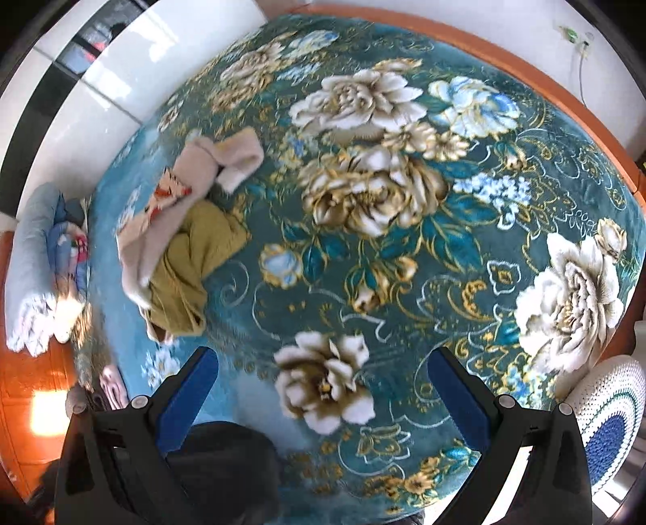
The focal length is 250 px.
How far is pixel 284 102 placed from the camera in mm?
464

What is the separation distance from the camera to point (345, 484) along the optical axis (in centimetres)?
28.1

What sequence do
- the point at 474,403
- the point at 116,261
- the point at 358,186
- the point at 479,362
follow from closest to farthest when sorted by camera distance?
the point at 474,403 → the point at 479,362 → the point at 358,186 → the point at 116,261

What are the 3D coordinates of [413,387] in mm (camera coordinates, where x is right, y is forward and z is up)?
(120, 289, -147)

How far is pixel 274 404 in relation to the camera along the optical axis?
1.133 ft

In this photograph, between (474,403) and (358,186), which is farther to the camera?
(358,186)

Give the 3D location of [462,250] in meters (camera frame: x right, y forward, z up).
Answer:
(0.194, 0.303, 0.036)

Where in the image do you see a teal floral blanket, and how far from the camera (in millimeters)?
(404,202), 344 millimeters

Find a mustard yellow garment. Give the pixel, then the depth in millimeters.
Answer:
[186,266], 390 millimeters

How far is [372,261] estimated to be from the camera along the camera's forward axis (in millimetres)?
342

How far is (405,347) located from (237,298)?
0.278 m

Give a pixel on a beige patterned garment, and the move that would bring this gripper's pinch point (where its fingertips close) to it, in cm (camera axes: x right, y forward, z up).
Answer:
(178, 202), offset (-26.3, 25.3, 17.1)

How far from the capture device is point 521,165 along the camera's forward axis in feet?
0.947

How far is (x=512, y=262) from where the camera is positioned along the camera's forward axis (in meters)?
0.273

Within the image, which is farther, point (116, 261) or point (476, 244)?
point (116, 261)

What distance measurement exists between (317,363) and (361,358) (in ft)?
0.212

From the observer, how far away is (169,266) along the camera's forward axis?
1.235 feet

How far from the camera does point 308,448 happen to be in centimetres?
31.4

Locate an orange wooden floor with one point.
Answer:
(36, 404)

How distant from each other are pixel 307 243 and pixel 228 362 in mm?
240
